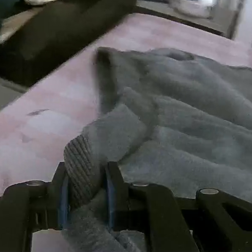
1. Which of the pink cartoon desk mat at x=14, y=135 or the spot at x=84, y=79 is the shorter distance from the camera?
the pink cartoon desk mat at x=14, y=135
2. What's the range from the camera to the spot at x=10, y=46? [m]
0.324 m
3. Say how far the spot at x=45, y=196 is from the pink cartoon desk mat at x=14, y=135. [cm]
13.8 cm
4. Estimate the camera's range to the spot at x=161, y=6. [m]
0.607 m
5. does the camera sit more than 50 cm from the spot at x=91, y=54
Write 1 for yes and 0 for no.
0
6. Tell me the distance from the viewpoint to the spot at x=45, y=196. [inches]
3.9 in
